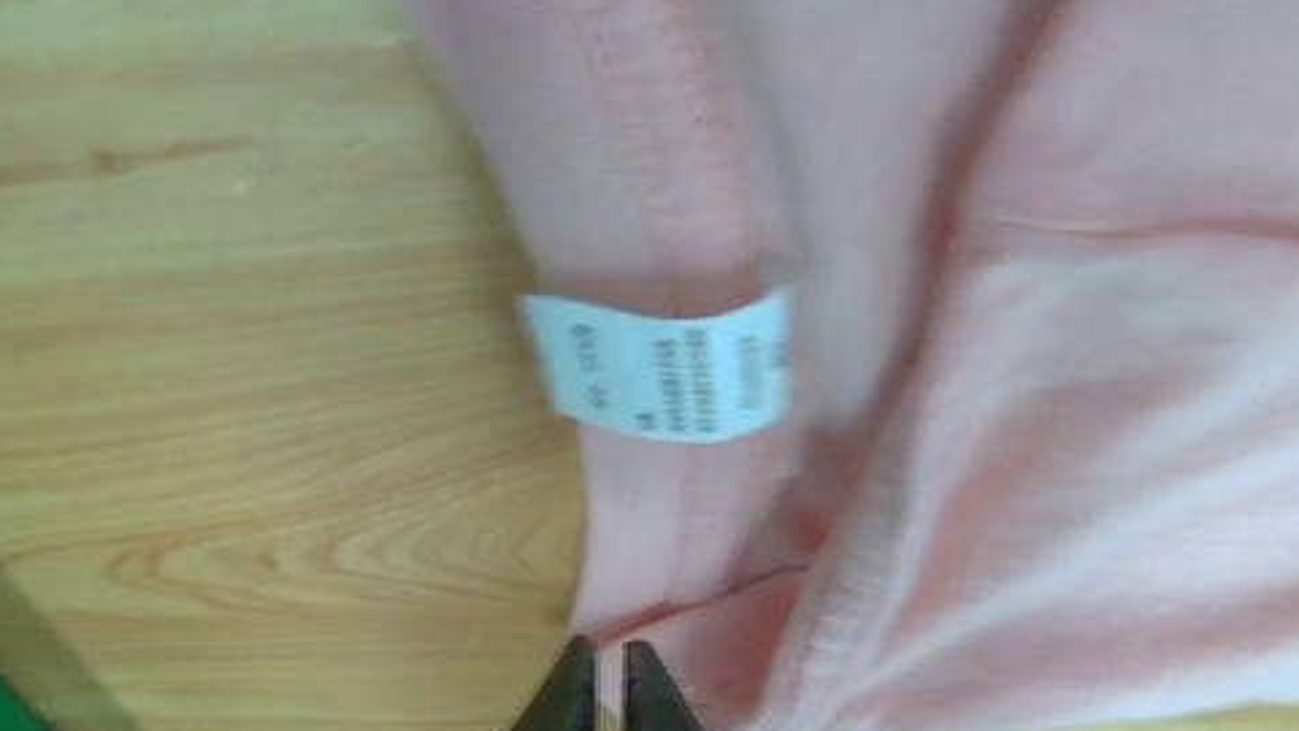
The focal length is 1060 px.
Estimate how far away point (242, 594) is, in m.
0.199
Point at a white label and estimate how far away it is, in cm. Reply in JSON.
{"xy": [656, 377], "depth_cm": 14.6}
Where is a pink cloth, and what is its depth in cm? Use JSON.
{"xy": [1089, 144], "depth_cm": 11.9}
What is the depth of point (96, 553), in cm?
19.0
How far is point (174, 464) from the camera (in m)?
0.170
